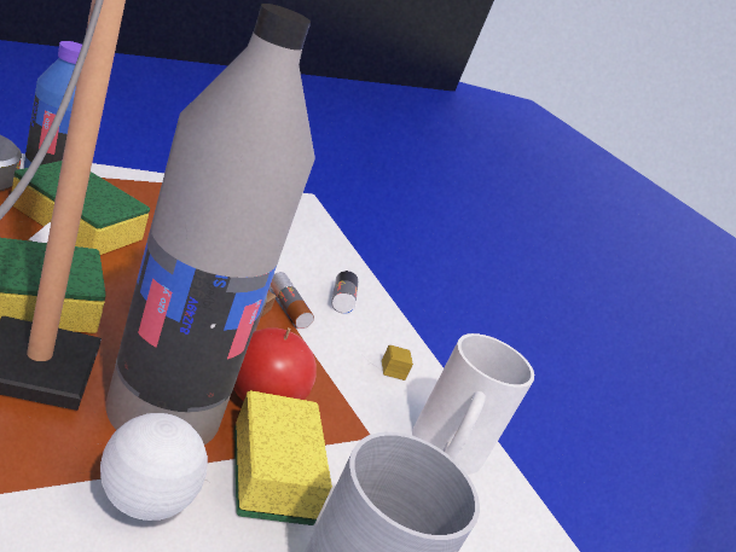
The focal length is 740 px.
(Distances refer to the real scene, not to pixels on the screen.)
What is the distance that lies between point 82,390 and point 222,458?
113 mm

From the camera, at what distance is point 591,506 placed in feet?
6.437

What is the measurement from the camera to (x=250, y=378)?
573mm

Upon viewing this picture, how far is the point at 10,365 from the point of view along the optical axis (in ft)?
1.724

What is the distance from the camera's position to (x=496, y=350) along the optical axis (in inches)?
25.58

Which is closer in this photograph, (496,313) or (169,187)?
(169,187)

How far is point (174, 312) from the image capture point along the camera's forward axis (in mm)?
474

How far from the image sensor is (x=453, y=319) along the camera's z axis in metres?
2.570

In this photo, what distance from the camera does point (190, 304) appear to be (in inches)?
18.50

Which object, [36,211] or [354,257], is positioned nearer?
[36,211]

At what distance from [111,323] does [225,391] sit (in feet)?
0.530

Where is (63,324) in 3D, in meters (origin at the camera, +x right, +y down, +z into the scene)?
(-0.248, 0.039, 0.594)

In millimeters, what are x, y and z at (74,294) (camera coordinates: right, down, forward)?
(-234, 15, 583)

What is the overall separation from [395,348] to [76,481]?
332 millimetres

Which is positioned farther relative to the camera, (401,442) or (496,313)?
(496,313)

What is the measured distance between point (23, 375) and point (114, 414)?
70mm

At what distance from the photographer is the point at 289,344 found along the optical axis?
1.924 ft
